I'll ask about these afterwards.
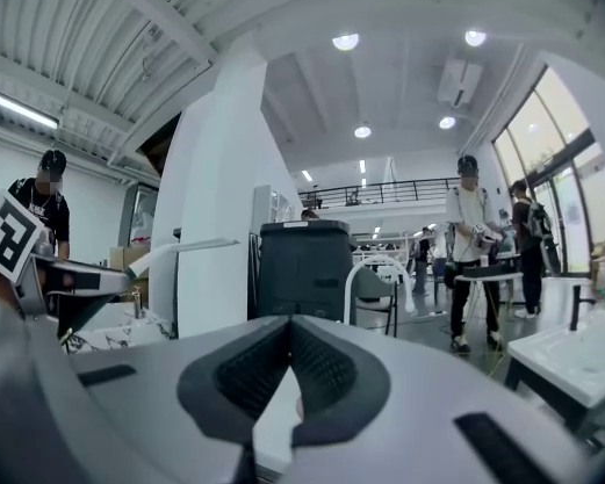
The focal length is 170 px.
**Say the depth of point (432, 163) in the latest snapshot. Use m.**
4.8 m.

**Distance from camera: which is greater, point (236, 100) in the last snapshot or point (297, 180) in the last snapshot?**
Point (297, 180) in the last snapshot.

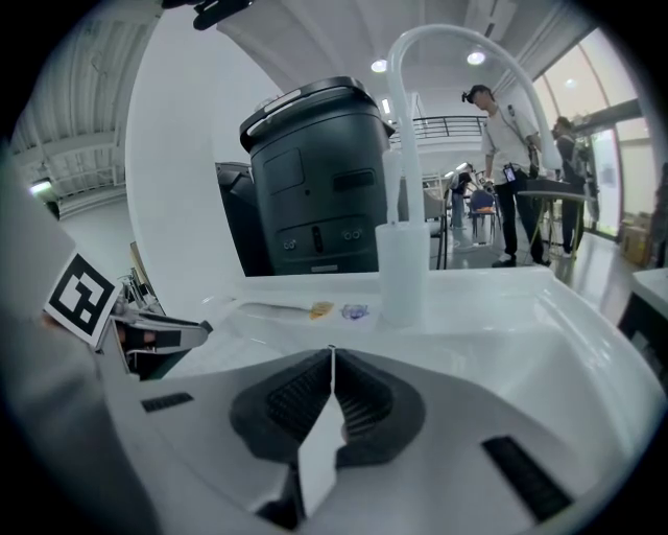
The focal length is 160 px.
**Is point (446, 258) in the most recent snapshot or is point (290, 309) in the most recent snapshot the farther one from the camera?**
Point (446, 258) in the most recent snapshot.

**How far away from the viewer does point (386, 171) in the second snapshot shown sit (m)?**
0.1 m.

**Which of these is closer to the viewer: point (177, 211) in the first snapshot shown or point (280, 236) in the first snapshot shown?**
Point (280, 236) in the first snapshot shown.

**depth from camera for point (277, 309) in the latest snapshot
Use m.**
0.3 m.

